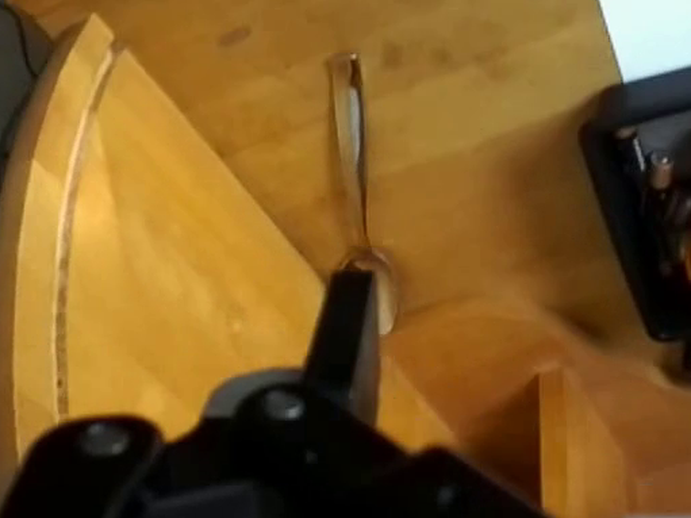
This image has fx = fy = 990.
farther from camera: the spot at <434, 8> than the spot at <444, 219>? no
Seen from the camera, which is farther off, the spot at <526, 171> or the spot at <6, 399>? spot at <526, 171>
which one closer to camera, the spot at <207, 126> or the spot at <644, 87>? spot at <644, 87>
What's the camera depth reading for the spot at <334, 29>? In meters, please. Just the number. 0.523
